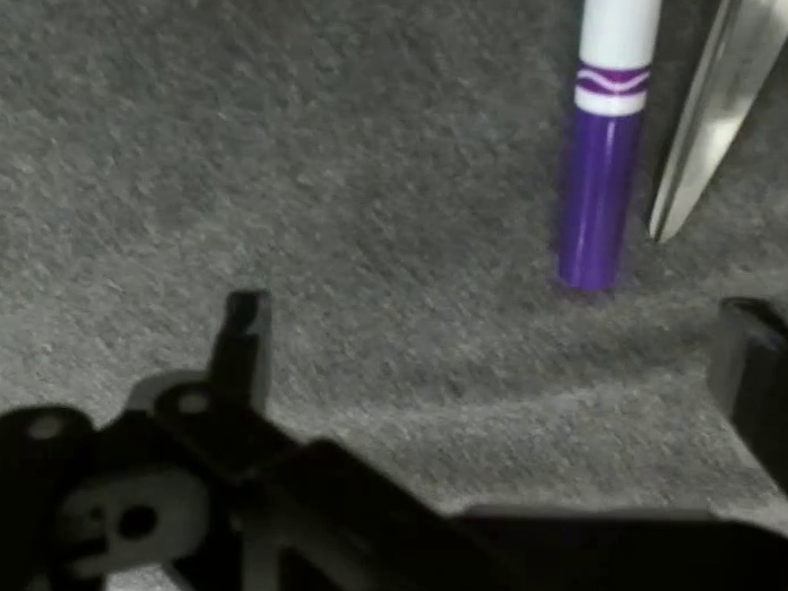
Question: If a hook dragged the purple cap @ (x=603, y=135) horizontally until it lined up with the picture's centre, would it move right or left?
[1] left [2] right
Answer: 1

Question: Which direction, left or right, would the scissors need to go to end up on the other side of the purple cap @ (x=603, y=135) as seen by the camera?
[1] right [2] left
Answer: 2

